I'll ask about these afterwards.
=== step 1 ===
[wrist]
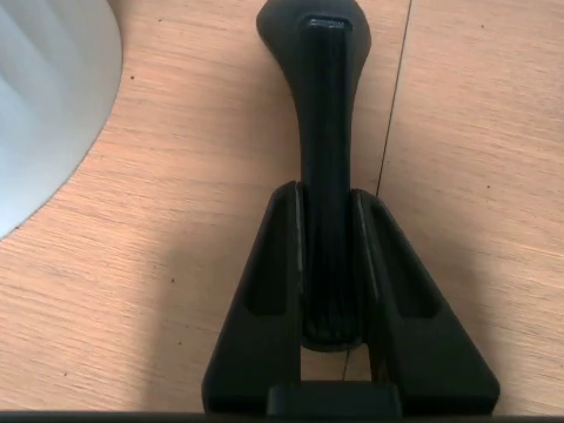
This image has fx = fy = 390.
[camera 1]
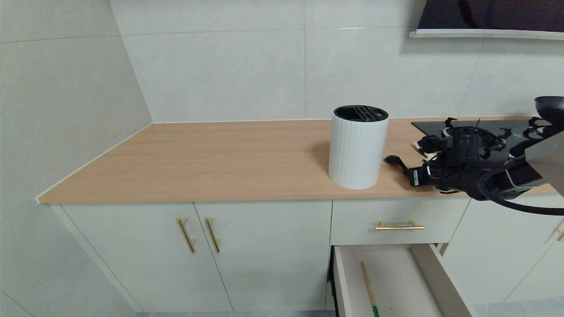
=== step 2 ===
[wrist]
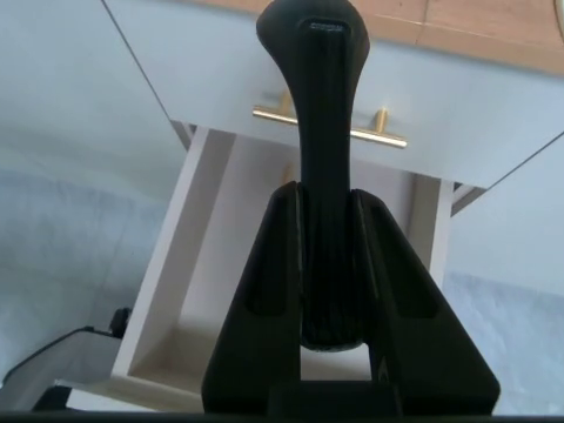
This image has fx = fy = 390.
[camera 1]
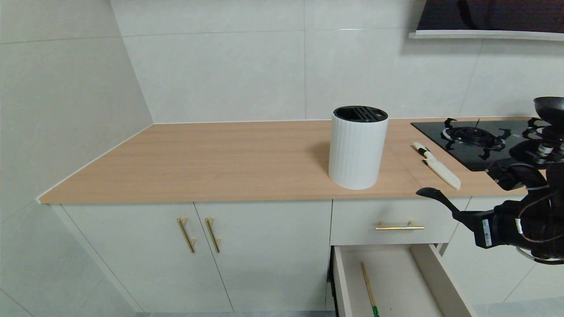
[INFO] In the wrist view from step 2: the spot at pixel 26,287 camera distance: 97.2 cm
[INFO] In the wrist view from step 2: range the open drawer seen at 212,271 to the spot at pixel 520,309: 73.4 cm
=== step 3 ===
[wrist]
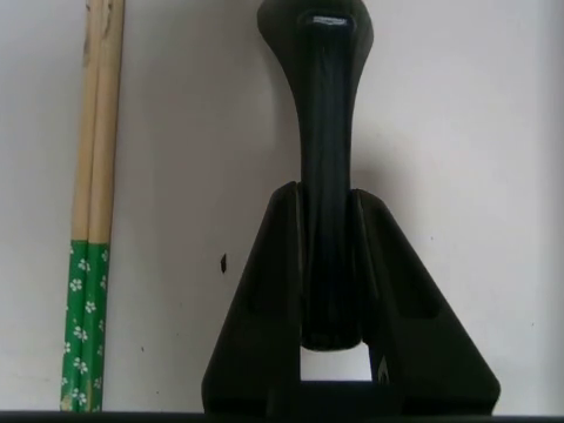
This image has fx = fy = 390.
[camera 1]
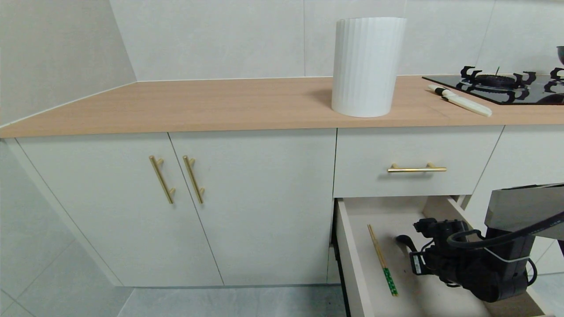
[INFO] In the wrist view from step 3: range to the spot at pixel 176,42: 15.7 cm
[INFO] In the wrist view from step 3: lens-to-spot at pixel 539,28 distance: 15.4 cm
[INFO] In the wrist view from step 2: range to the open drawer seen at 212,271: 58.2 cm
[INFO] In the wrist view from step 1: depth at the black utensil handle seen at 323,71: 11.9 cm
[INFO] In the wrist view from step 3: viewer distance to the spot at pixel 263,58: 15.8 cm
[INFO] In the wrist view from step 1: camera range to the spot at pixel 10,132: 11.8 cm
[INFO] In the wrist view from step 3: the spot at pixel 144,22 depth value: 15.8 cm
